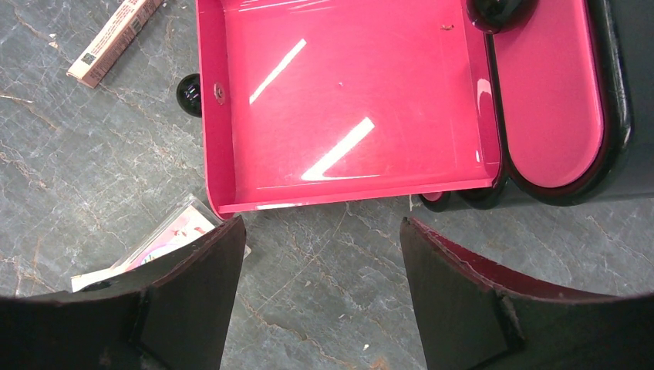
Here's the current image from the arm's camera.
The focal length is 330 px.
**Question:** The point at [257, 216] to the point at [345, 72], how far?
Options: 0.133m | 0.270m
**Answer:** 0.133m

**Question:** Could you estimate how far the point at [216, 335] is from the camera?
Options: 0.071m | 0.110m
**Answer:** 0.110m

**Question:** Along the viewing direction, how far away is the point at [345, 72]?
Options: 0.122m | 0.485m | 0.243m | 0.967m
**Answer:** 0.243m

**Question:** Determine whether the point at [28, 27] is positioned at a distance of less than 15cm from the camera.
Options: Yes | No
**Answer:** No

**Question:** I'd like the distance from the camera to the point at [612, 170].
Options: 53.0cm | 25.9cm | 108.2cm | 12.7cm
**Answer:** 12.7cm

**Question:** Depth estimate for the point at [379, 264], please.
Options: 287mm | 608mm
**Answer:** 287mm

